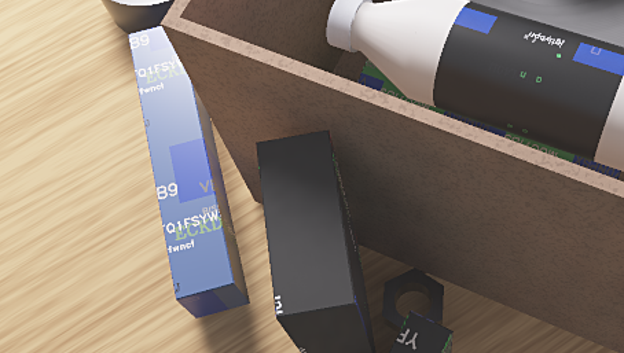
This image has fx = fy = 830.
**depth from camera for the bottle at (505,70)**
389 mm, roughly.

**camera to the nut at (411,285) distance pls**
I'd say 535 mm.

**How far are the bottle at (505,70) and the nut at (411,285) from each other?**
Around 192 mm, point to point.

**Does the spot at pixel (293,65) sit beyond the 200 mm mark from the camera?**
Yes

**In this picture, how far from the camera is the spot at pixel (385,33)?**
418 mm or so.

